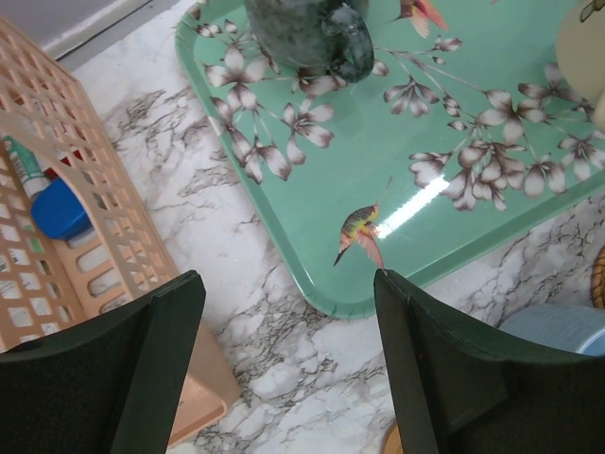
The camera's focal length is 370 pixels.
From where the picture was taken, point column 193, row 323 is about 13.5 centimeters away.
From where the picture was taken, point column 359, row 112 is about 31.3 centimeters away.
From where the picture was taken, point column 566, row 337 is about 20.3 centimeters away.
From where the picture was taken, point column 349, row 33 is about 24.1 centimeters away.
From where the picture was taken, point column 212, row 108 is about 31.4 centimeters away.
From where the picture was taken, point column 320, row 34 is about 26.3 centimeters away.
